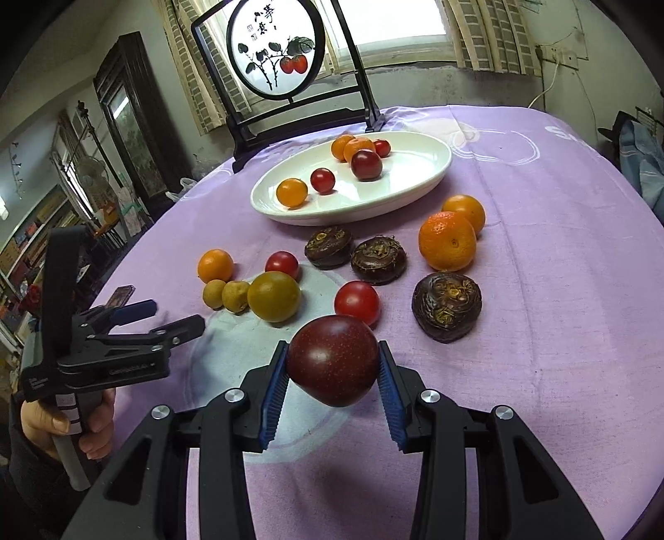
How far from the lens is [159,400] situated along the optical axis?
0.169 meters

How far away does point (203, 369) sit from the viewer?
0.180 metres

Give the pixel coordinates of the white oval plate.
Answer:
(415, 183)

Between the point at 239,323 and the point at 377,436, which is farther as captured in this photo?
the point at 239,323

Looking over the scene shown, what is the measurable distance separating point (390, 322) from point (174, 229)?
43.9 cm

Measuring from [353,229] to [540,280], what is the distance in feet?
0.566

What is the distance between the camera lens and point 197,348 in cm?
19.8

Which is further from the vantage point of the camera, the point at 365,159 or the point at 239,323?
the point at 365,159

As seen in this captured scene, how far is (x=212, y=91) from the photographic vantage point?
888mm

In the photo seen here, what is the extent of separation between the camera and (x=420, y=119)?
42.2 centimetres

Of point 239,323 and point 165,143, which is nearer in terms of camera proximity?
point 239,323

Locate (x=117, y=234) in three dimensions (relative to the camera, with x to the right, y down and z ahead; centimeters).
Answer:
(-258.5, -58.5, 220.6)

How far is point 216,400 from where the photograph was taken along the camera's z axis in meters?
0.070

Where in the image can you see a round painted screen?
(274,54)

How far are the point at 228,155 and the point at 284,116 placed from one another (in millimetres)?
449

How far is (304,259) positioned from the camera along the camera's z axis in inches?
9.24

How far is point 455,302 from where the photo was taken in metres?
0.134

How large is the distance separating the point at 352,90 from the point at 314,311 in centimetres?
46.5

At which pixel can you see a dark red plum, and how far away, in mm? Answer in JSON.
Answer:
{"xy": [332, 366], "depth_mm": 95}

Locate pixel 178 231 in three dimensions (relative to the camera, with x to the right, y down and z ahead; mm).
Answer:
(-281, -93, 398)
